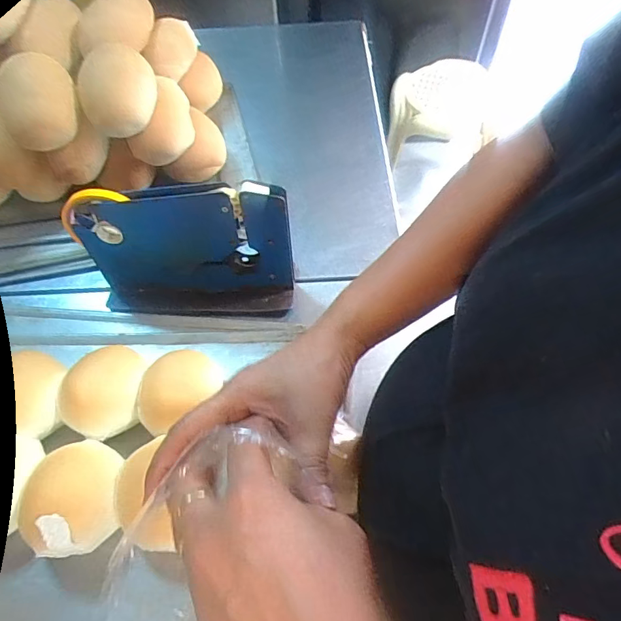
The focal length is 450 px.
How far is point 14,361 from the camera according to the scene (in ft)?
1.468

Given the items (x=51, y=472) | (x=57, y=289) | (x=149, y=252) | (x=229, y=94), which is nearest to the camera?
(x=51, y=472)

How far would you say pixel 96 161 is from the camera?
1.767 ft

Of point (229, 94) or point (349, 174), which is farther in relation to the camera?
point (229, 94)

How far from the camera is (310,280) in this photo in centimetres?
53.8

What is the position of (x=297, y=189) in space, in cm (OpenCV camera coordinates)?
(-1.8, -16.6, 61.7)

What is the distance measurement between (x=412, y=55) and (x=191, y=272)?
132.5cm

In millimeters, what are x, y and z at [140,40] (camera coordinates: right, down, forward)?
(-230, -365, 611)

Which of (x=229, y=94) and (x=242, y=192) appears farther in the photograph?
(x=229, y=94)

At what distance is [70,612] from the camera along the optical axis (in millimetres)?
365

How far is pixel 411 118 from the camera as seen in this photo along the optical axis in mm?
1199

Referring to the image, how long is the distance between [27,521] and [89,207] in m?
0.275

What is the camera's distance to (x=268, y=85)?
768 mm

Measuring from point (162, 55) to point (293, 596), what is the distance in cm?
66.6

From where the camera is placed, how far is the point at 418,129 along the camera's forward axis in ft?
4.093

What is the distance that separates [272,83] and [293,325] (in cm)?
48.7

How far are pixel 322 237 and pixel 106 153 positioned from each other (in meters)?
0.278

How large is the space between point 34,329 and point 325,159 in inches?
17.13

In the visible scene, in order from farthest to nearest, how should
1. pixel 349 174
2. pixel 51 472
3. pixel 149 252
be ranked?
1. pixel 349 174
2. pixel 149 252
3. pixel 51 472

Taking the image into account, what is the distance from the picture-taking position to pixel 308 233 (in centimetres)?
57.7

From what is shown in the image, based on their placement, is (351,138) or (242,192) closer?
(242,192)

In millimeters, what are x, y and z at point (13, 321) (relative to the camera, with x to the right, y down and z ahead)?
(-333, 13, 506)

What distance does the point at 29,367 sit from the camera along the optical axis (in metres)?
0.448
